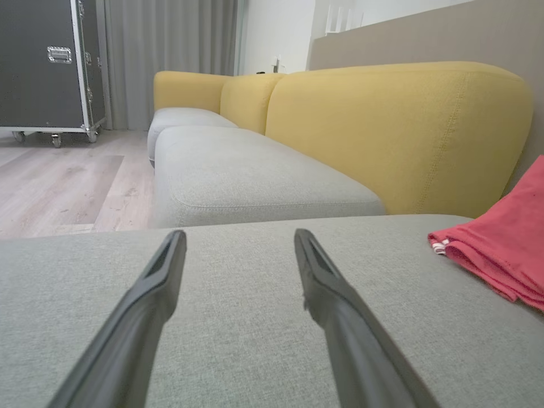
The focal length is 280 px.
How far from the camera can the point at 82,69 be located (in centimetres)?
193.1

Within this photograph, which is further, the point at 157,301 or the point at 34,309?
the point at 34,309

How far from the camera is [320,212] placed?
0.640 metres

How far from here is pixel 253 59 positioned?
2.705m

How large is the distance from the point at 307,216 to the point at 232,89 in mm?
1888

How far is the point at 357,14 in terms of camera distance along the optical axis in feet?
5.657

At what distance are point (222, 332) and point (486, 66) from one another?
821mm

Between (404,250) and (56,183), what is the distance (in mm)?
1681

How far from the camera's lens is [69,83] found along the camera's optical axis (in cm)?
192.0

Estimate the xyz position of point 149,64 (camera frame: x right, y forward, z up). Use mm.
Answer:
(-1375, 3007, 1578)

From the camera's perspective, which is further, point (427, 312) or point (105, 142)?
point (105, 142)

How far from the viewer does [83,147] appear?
2128 millimetres

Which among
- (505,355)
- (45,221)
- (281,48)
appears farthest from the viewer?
(281,48)

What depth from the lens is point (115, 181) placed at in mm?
1519

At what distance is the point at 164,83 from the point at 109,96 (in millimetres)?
1043

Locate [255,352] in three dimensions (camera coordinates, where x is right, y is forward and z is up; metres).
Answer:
(-0.011, 0.190, -0.105)

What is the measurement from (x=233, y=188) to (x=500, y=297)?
18.20 inches

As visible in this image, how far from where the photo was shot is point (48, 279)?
0.738 feet

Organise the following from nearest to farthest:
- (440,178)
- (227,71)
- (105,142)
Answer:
(440,178) < (105,142) < (227,71)

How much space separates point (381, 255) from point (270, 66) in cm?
232.8

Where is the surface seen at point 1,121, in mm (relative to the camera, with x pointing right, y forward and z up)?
(-2036, 1831, 636)

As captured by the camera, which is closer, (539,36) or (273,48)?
(539,36)

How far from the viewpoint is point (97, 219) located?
1089 mm
